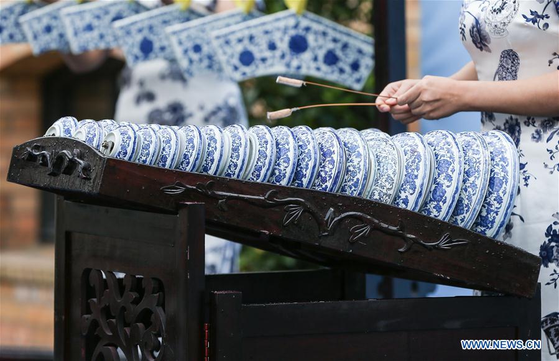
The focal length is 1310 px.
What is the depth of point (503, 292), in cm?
193.1
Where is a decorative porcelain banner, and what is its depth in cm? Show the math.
Location: (295, 48)
Edge pixels: (212, 42), (373, 54)
Apparent size = √((373 − 212)² + (54 − 42)²) = 161 px
Physical size ≈ 37.7 cm
Depth = focal length × physical size ÷ apparent size = 1310 × 37.7 ÷ 161 = 306.8 cm
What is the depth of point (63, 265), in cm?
204.4
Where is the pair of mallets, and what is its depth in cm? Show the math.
Location: (303, 82)
Edge pixels: (267, 112), (393, 96)
Apparent size = √((393 − 267)² + (112 − 96)²) = 127 px
Physical size ≈ 19.9 cm
Depth = focal length × physical size ÷ apparent size = 1310 × 19.9 ÷ 127 = 205.3 cm
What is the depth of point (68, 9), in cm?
338.7
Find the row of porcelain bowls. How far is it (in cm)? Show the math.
Location: (332, 161)
Edge pixels: (49, 128), (515, 184)
Apparent size = √((515 − 49)² + (184 − 128)²) = 469 px
Physical size ≈ 68.2 cm
Depth = focal length × physical size ÷ apparent size = 1310 × 68.2 ÷ 469 = 190.5 cm
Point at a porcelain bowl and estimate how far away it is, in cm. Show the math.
Location: (306, 157)
Edge pixels: (305, 187), (306, 125)
Apparent size = √((306 − 305)² + (187 − 125)²) = 62 px
Physical size ≈ 8.9 cm
Depth = focal length × physical size ÷ apparent size = 1310 × 8.9 ÷ 62 = 188.0 cm
